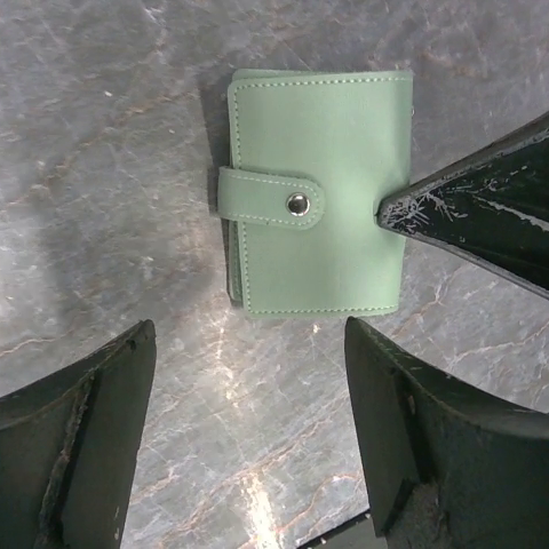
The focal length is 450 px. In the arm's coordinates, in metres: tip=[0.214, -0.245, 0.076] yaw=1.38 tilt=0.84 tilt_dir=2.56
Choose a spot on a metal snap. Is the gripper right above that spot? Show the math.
Metal snap: pixel (297, 205)
Where the gripper would land: (195, 303)
Gap right in the image: about 0.037 m
Gap up in the image: about 0.045 m
Image right, in the arm's axes = (cos(yaw), sin(yaw)) = (cos(1.38), sin(1.38)) = (0.190, 0.982)
Image up, in the arm's axes = (-sin(yaw), cos(yaw)) = (-0.982, 0.190)
Move = gap right * image right + gap up * image up = 0.037 * (0.190, 0.982) + 0.045 * (-0.982, 0.190) = (-0.037, 0.045) m
New position = tip + move = (0.214, -0.245) + (-0.037, 0.045) = (0.177, -0.200) m
Length of the move = sqrt((-0.037)^2 + 0.045^2) = 0.058 m
Lined up (within 0.02 m)? 0.058 >= 0.02, so no
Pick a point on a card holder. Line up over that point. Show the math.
Card holder: pixel (320, 142)
Where the gripper would land: (195, 303)
Gap right in the image: about 0.042 m
Gap up in the image: about 0.070 m
Image right, in the arm's axes = (cos(yaw), sin(yaw)) = (cos(1.38), sin(1.38)) = (0.190, 0.982)
Image up, in the arm's axes = (-sin(yaw), cos(yaw)) = (-0.982, 0.190)
Move = gap right * image right + gap up * image up = 0.042 * (0.190, 0.982) + 0.070 * (-0.982, 0.190) = (-0.061, 0.055) m
New position = tip + move = (0.214, -0.245) + (-0.061, 0.055) = (0.153, -0.190) m
Length of the move = sqrt((-0.061)^2 + 0.055^2) = 0.082 m
Lined up to begin with (within 0.02 m)? 0.082 >= 0.02, so no
